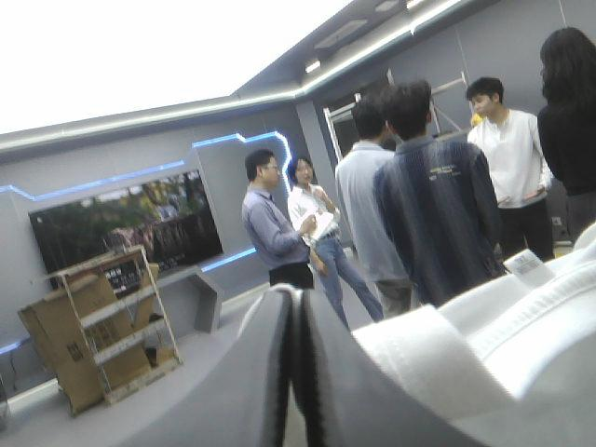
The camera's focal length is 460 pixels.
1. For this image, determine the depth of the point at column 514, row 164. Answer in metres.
It's roughly 2.556 m from the lens.
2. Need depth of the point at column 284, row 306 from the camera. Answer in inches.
Looks like 4.1 in.
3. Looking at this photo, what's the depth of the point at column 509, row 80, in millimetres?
About 3113 mm from the camera.
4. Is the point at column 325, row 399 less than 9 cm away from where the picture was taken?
Yes.
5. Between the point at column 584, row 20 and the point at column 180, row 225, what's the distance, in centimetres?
It's about 326.5 cm.
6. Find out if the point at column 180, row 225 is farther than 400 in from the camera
No.
